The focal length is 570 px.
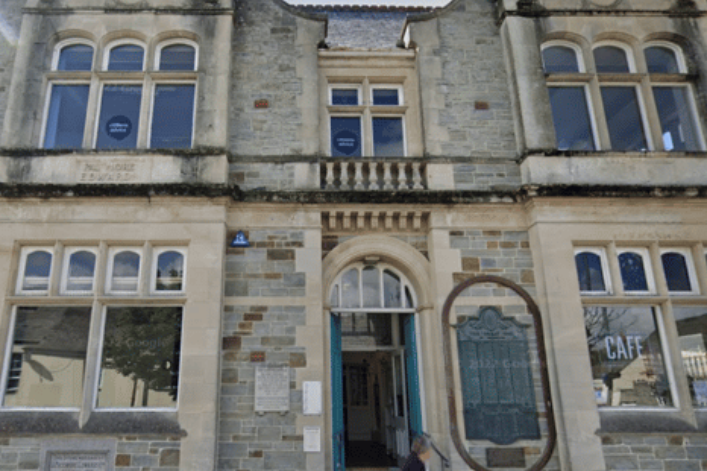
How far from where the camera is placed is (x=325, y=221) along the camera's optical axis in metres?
9.79

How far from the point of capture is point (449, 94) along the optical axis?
10.3m

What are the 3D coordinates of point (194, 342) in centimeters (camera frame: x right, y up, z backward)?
(-233, -158, -893)

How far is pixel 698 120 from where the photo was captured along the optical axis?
10062 millimetres

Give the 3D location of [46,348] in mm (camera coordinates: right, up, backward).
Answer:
(-4627, -1697, -9351)

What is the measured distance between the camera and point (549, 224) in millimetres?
9220

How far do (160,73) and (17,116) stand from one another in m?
2.39

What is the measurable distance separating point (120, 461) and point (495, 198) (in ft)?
22.7

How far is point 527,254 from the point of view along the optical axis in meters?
9.45

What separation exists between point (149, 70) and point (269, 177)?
3087 mm

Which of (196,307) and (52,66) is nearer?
(196,307)

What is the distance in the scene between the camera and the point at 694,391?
28.5ft

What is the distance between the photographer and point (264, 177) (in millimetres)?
9931

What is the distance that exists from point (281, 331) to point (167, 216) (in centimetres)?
262

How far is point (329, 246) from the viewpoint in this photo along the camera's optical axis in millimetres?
9783

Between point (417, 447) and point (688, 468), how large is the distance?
478 cm

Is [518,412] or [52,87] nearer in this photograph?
[518,412]

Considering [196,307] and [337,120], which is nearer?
[196,307]

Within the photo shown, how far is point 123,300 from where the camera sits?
30.8ft

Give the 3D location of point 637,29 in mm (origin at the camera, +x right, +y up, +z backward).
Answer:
(5609, 4052, -10425)

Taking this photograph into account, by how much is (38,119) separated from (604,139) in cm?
1003
